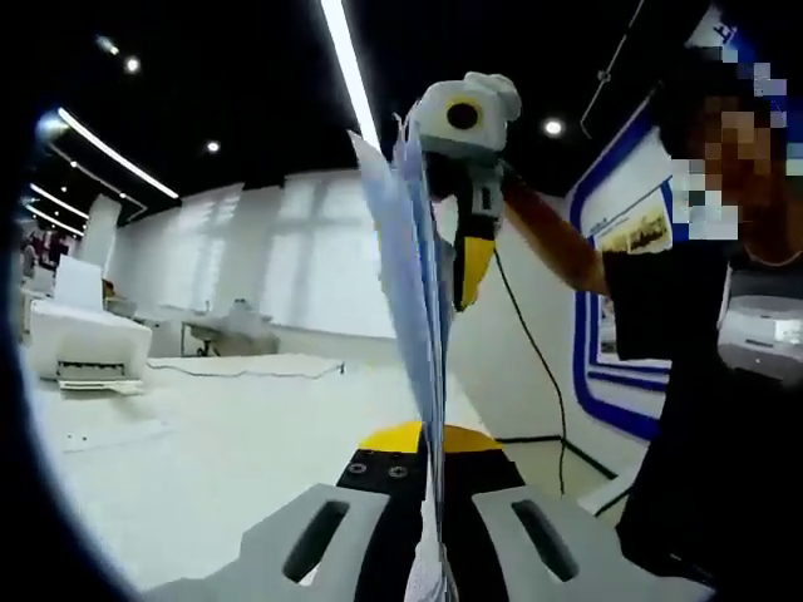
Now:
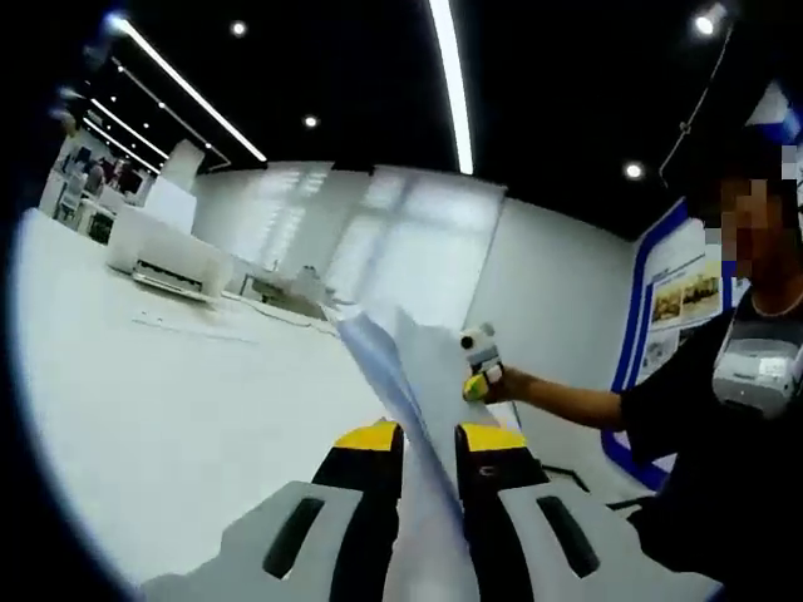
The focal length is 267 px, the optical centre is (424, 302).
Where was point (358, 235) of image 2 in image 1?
[281, 252]
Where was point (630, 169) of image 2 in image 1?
[549, 127]
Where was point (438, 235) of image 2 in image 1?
[361, 234]
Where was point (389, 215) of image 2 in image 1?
[307, 224]
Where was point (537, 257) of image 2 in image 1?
hidden
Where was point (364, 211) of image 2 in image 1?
[282, 226]
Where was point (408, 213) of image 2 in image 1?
[326, 218]
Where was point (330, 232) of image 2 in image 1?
[253, 257]
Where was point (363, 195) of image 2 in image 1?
[278, 210]
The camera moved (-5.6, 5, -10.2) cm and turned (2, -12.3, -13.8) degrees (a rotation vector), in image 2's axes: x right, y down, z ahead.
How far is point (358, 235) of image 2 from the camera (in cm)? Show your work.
Same point in image 1: (281, 252)
Lens distortion: too large to triangulate
Estimated depth ≈ 293.4 cm
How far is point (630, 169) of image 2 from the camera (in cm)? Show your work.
Same point in image 1: (549, 127)
Lens distortion: too large to triangulate
Estimated depth ≈ 150.2 cm
